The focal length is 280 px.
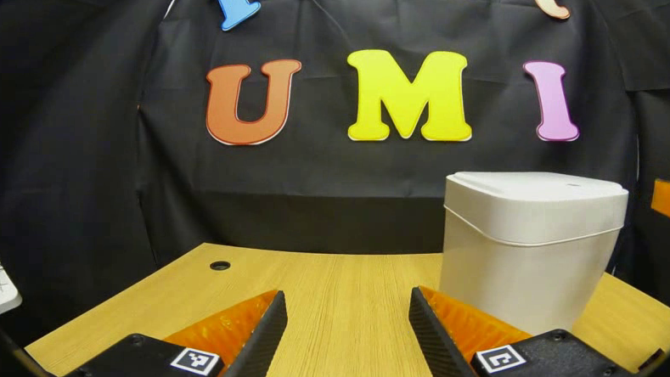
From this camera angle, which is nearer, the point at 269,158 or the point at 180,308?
the point at 180,308

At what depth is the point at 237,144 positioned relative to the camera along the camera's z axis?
2.187ft

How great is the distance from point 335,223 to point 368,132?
266 mm

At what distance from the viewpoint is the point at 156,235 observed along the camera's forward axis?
70.2cm

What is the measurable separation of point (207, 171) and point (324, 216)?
344 millimetres

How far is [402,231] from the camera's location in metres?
0.63

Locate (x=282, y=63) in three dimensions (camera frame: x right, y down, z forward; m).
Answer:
(-0.147, -0.383, 0.654)

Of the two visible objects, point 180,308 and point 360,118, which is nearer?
point 180,308

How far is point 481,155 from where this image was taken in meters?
0.60

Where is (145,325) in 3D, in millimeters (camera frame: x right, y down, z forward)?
(-310, 252, 302)

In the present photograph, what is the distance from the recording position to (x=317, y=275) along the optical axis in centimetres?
54.4

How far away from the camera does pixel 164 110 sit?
65.2cm

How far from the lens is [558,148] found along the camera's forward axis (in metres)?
0.56

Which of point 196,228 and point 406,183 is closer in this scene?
point 406,183

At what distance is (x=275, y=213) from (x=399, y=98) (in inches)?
17.81

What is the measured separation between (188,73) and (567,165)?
3.772ft

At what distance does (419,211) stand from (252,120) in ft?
1.61

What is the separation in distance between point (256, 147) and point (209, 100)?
220 mm

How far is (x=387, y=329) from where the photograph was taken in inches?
14.07

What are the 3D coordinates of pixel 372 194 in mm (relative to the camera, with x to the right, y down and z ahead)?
(87, 15, 629)

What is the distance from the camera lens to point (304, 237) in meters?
0.67
